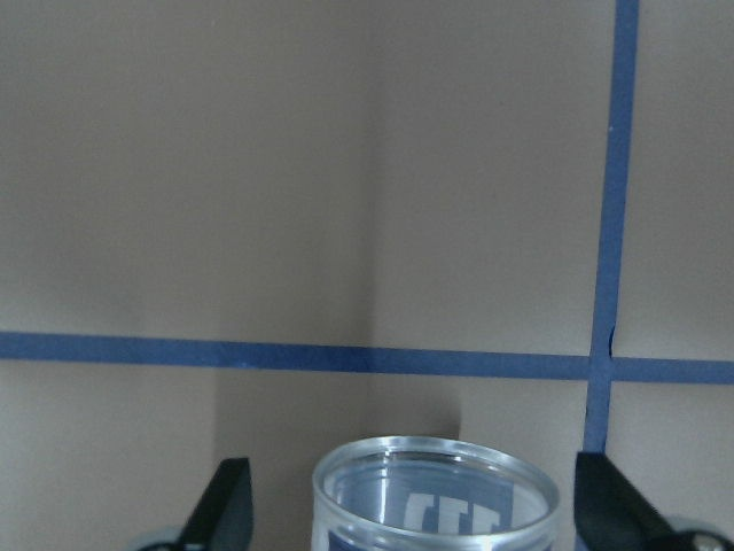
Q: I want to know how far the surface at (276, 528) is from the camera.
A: The surface at (276, 528) sits about 8.1 inches away.
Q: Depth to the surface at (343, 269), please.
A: Maybe 8.0 inches.
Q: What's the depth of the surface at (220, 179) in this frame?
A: Looks like 7.8 inches.
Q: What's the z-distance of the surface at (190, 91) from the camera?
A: I'd say 7.7 inches.
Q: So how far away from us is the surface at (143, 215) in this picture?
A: It's about 7.7 inches away.
